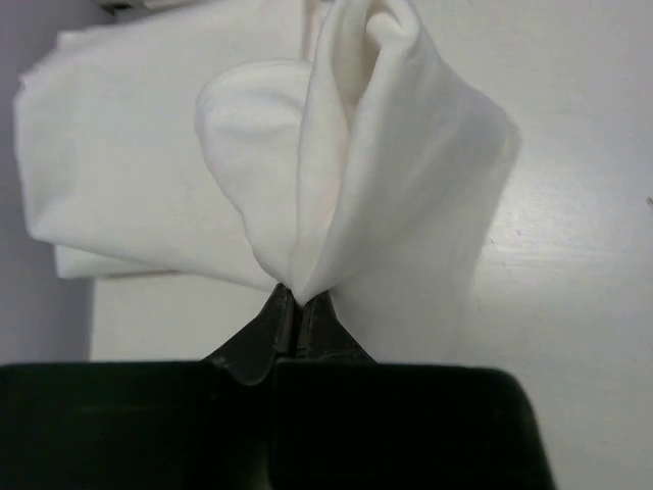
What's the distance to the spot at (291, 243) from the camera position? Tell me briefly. It's about 14.0 centimetres away.
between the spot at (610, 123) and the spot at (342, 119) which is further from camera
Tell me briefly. The spot at (610, 123) is further.
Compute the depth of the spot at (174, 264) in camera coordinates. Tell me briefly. About 31.5 centimetres from the camera.
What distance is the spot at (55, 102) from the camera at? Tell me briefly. Its depth is about 31.9 centimetres.
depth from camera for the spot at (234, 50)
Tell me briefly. Close to 29.4 centimetres.
